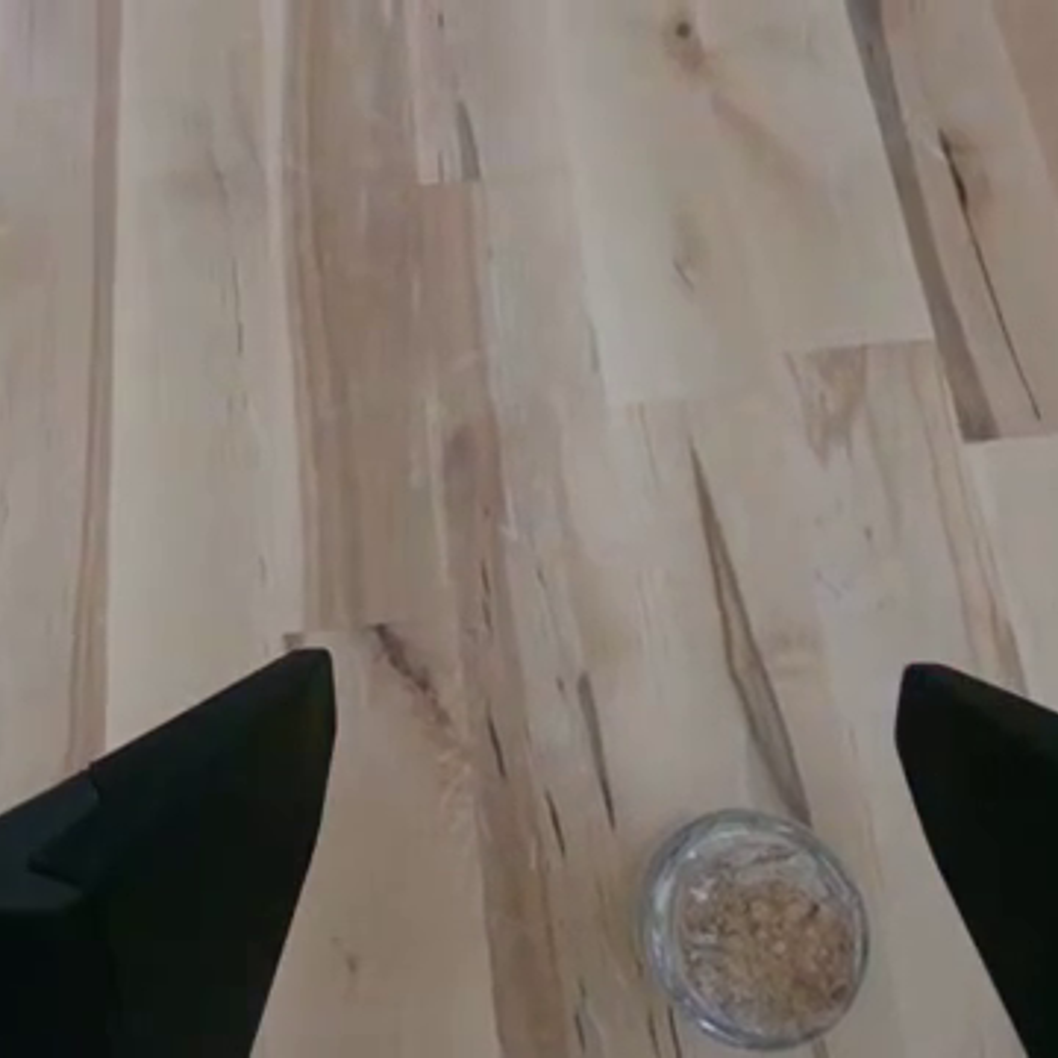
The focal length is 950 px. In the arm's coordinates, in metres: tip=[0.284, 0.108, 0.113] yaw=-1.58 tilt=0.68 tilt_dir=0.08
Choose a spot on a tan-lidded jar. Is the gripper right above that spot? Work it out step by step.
Tan-lidded jar: at (756, 927)
Going straight down, the gripper lands at: (613, 777)
Offset right in the image ≈ 0.022 m
Offset up in the image ≈ -0.029 m
Image right, in the arm's axes = (cos(yaw), sin(yaw)) = (cos(-1.58), sin(-1.58)) = (-0.009, -1.000)
Image up, in the arm's axes = (-sin(yaw), cos(yaw)) = (1.000, -0.009)
Move = offset right * image right + offset up * image up = 0.022 * (-0.009, -1.000) + (-0.029) * (1.000, -0.009) = (-0.029, -0.022) m
Target = tip + move = (0.284, 0.108) + (-0.029, -0.022) = (0.255, 0.086) m
Length of the move = sqrt((-0.029)^2 + (-0.022)^2) = 0.036 m
Lined up (within 0.02 m)? 0.036 >= 0.02, so no
